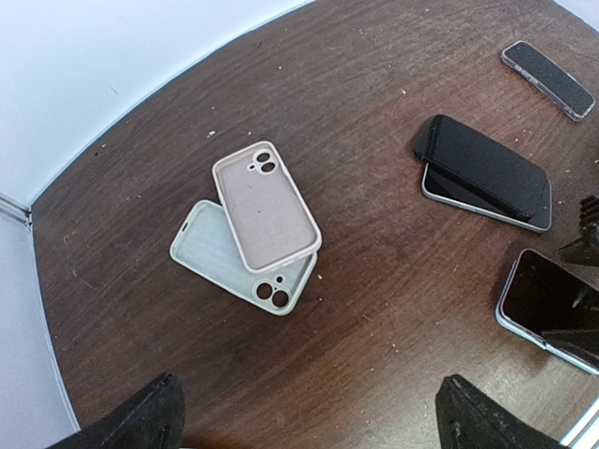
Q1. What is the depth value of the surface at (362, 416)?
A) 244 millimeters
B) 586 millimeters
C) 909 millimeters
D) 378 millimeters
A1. A

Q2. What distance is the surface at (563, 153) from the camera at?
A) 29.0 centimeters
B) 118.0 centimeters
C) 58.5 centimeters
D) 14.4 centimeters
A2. A

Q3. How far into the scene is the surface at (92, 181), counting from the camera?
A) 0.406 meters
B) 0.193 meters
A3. A

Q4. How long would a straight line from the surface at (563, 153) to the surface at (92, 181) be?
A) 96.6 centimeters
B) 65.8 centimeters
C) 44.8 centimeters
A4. B

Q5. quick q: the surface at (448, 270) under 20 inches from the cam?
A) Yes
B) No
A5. A

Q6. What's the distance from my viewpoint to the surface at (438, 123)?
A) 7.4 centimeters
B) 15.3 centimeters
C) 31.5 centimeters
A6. C

